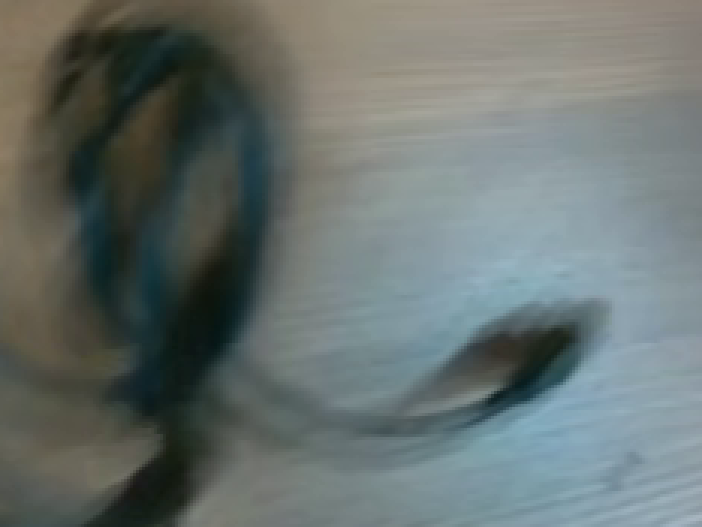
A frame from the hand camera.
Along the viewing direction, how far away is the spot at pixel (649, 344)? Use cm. 35.1cm
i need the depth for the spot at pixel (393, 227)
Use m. 0.307m
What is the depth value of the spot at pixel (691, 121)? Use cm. 36.9cm
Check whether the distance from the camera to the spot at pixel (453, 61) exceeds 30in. nope
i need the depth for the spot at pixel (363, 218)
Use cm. 30.2cm
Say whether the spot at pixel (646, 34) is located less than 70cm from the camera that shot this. yep
